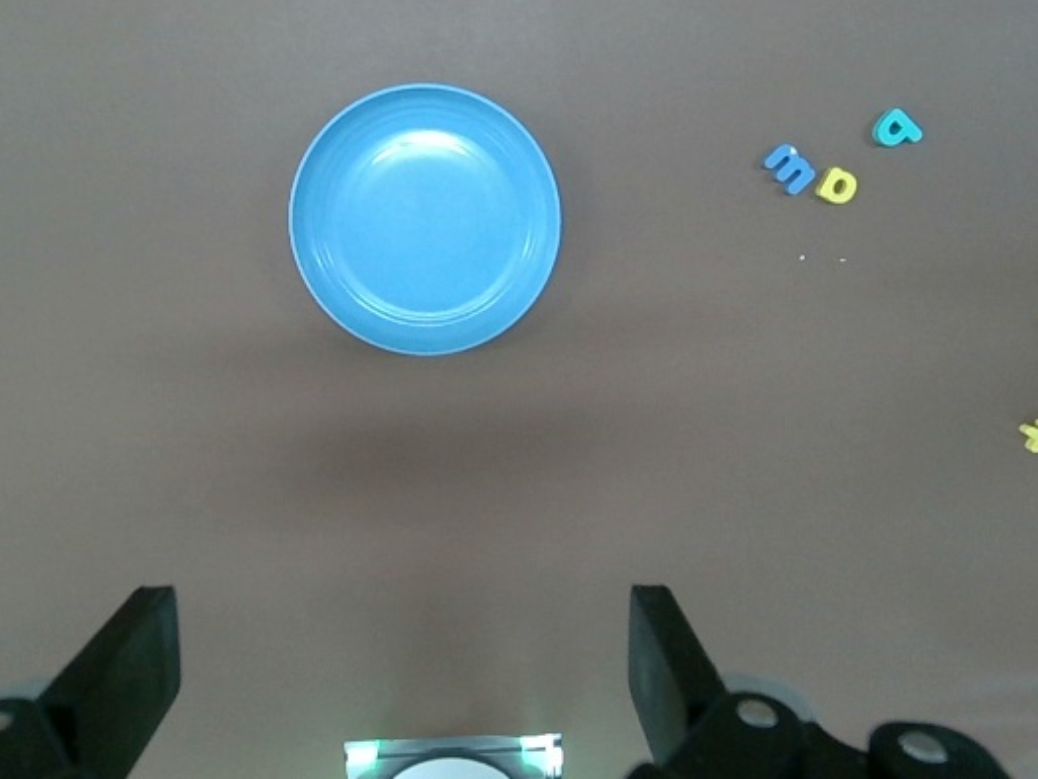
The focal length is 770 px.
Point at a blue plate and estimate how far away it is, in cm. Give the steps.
Position in the image: (424, 194)
Edge pixels: (329, 123), (520, 315)
Size in pixels = √((520 − 329)² + (315 − 123)²) = 271 px
Real size ≈ 19.7 cm
Depth = focal length × real size ÷ size in pixels = 770 × 19.7 ÷ 271 = 56.0 cm
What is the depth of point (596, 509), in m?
0.636
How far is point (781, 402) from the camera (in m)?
0.620
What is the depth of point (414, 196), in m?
0.574
